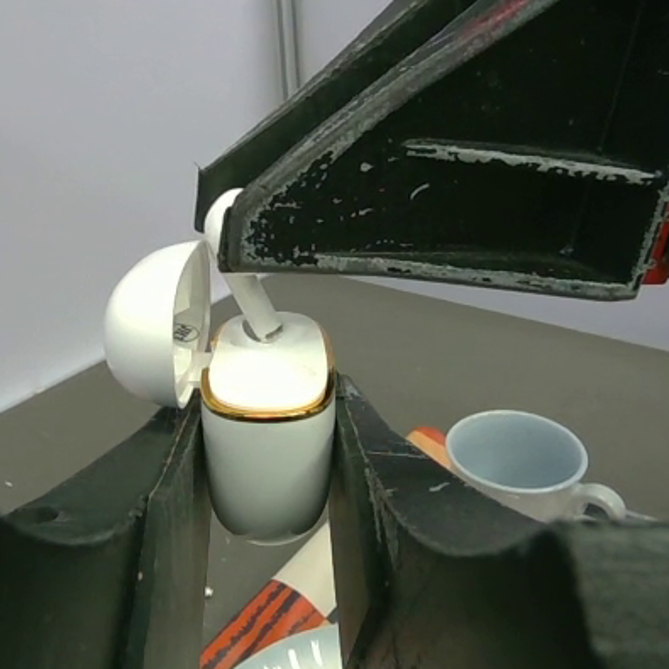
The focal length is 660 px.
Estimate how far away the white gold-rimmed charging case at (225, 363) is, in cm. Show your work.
True size: about 5.3 cm
Edges: (147, 256), (325, 499)
Size in pixels = sqrt((325 - 147)^2 + (499 - 256)^2) = 301 px
Distance from the camera = focal length * true size / size in pixels = 660 * 5.3 / 301 = 11.6 cm
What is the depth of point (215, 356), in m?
0.118
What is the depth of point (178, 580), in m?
0.084
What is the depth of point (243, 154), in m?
0.134
